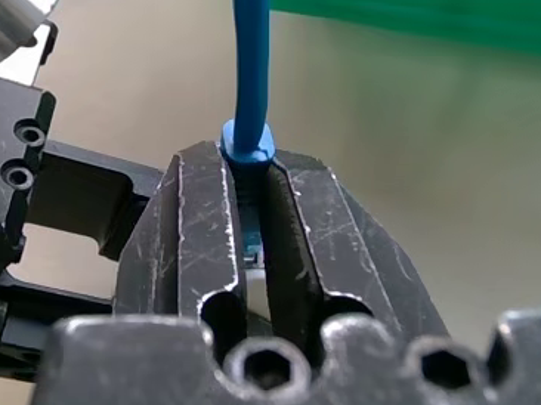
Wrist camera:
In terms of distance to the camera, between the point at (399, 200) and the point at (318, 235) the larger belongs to the point at (399, 200).
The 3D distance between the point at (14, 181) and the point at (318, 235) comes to 5.3 cm.
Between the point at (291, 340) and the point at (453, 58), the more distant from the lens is the point at (453, 58).
